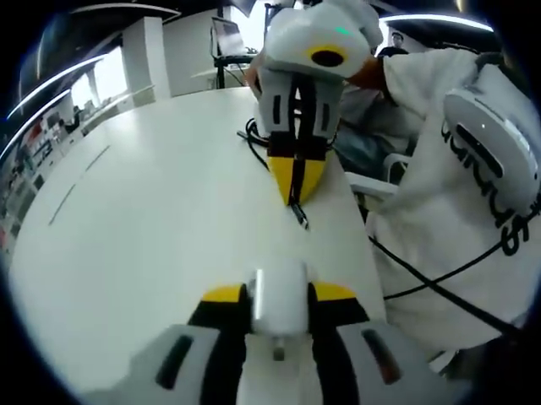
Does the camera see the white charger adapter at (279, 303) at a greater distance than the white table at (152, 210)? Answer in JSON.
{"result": false}
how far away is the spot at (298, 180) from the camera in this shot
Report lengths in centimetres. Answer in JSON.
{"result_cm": 17.3}
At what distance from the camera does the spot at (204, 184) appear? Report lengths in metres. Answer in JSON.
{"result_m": 0.205}
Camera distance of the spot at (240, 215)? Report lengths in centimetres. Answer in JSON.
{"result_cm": 17.4}
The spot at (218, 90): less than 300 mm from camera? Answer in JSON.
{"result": false}
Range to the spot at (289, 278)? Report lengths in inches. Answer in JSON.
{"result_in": 3.8}
